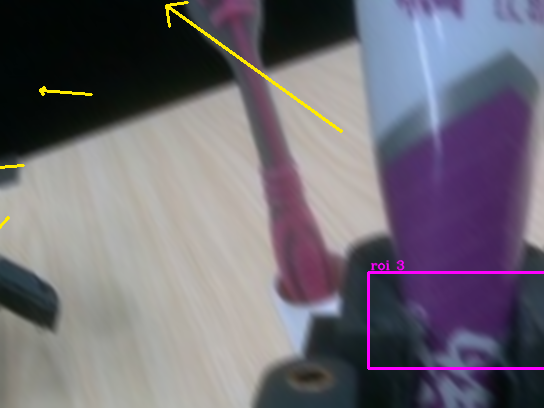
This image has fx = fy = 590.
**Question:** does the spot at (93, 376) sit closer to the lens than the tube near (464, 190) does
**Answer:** No

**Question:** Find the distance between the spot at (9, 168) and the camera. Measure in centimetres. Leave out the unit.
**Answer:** 48.0

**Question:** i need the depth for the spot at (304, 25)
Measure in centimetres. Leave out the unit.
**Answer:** 59.0

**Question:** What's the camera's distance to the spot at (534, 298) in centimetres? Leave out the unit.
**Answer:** 7.7

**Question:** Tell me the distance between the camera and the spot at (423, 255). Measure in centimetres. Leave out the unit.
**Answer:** 7.9

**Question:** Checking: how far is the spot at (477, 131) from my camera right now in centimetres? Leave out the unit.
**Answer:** 7.4

